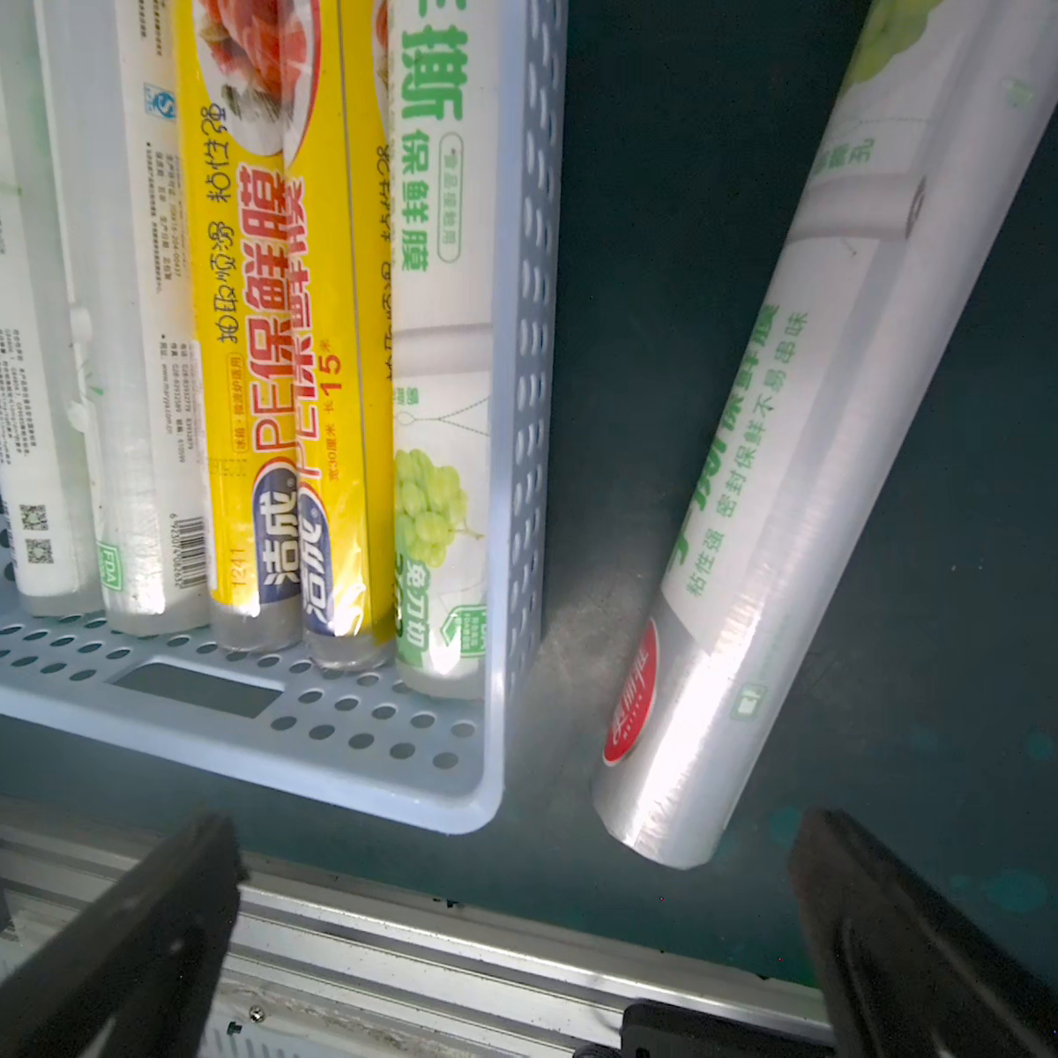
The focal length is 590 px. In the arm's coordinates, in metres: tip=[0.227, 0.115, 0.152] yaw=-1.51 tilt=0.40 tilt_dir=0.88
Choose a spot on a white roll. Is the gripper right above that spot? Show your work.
White roll: pixel (831, 413)
Spot straight below the gripper: (620, 587)
Error right in the picture ≈ 0.057 m
Error up in the picture ≈ 0.065 m
Picture right, in the arm's axes = (cos(yaw), sin(yaw)) = (cos(-1.51), sin(-1.51)) = (0.061, -0.998)
Picture up, in the arm's axes = (-sin(yaw), cos(yaw)) = (0.998, 0.061)
Move = error right × picture right + error up × picture up = 0.057 × (0.061, -0.998) + 0.065 × (0.998, 0.061) = (0.068, -0.053) m
Goal = tip + move = (0.227, 0.115) + (0.068, -0.053) = (0.295, 0.062) m
Distance to move = √(0.068² + (-0.053)²) = 0.086 m
Lined up (within 0.02 m)? 0.086 ≥ 0.02, so no
